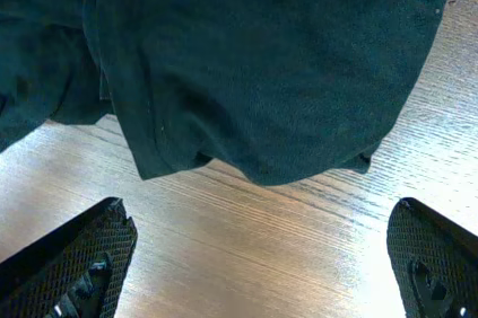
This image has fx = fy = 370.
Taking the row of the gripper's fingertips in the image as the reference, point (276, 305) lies below it.
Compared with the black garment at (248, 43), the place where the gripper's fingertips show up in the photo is lower.
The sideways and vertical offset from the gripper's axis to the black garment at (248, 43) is 0.2 inches left and 1.3 inches up.
